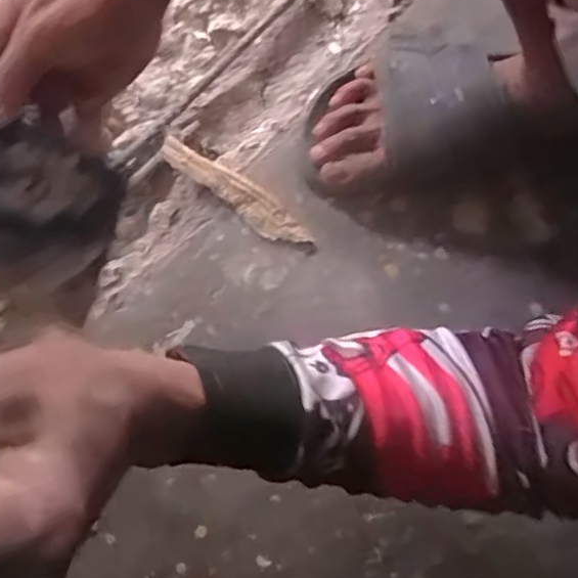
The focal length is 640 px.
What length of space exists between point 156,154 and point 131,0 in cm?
22.2

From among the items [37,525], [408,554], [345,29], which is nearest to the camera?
[37,525]

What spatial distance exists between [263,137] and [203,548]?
34.3 cm

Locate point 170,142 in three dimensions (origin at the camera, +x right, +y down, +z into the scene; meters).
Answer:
(-0.100, -0.124, 0.528)

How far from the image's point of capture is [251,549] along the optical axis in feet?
1.668

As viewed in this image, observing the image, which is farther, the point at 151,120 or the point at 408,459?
the point at 151,120

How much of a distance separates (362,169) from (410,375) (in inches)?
10.27

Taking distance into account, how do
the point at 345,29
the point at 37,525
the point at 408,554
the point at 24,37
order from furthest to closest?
the point at 345,29, the point at 408,554, the point at 24,37, the point at 37,525

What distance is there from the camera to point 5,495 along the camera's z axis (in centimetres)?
18.9

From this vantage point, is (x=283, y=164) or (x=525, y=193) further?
(x=525, y=193)

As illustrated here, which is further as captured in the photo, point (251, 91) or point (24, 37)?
point (251, 91)

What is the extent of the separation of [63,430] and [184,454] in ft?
0.296

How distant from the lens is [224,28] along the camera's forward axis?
0.589 m

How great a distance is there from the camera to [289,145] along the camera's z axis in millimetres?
559

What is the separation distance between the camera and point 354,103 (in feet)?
1.831

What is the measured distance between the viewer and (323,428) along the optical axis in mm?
293

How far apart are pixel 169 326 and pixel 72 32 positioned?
26.9cm

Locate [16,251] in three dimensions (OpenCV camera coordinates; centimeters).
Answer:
(-15.2, -2.2, 33.6)

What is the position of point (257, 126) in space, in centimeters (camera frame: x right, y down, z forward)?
(-3.0, -14.5, 57.2)

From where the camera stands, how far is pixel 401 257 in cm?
57.6

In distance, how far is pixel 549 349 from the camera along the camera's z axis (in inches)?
12.62

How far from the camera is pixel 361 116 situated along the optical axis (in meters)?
0.554

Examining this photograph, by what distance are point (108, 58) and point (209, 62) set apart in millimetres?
267
